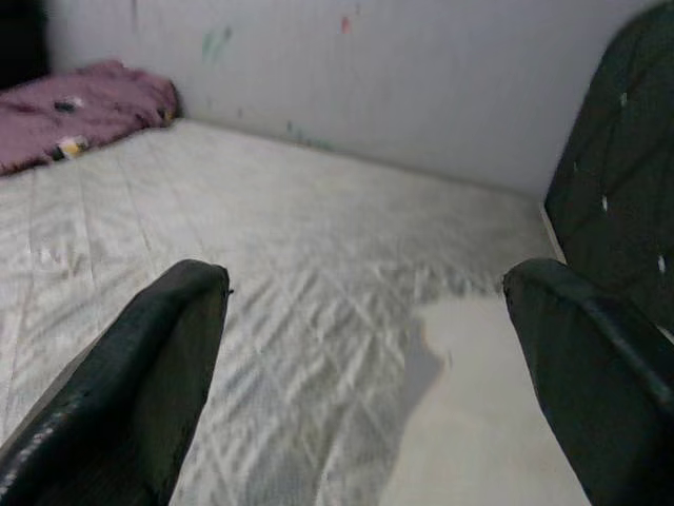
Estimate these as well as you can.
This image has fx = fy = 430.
Q1. Does the point at (99, 139) appear deeper in the image than the point at (334, 232)? Reply YES or NO.
A1. YES

Q2. What distance is the point at (102, 253) from the camera at? Use millimeters.
A2. 768

Q3. How much distance lies between the point at (102, 253) and the point at (99, 139), point to point? Use millimeters.
A3. 604

Q4. does the camera sit more than 800 mm from the point at (466, 421)
Reply YES or NO.
A4. NO

Q5. Which sits in front relative to the camera, the point at (270, 421) or the point at (592, 319)?
A5. point at (592, 319)

Q6. what is distance of the point at (627, 362) to the camera
Use millimeters.
A6. 64

